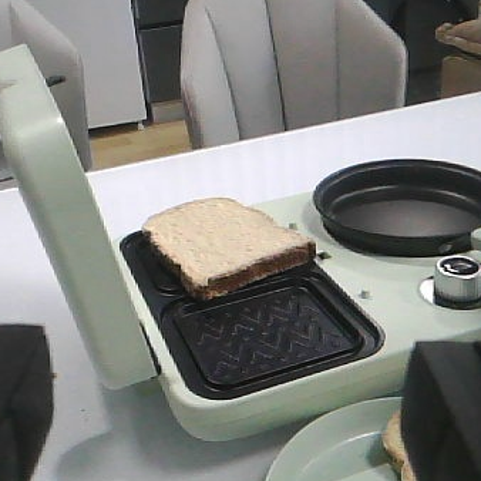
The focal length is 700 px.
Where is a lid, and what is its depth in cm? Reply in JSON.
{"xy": [39, 148], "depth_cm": 32.6}
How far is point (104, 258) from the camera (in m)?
0.34
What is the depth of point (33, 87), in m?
0.39
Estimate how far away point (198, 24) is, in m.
1.39
